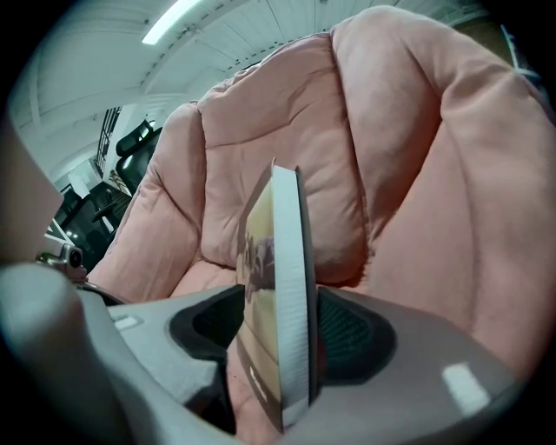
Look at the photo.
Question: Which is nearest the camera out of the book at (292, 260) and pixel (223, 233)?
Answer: book at (292, 260)

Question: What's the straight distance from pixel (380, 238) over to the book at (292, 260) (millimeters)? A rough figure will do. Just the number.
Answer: 115

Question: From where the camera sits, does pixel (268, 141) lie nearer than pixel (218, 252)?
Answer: yes

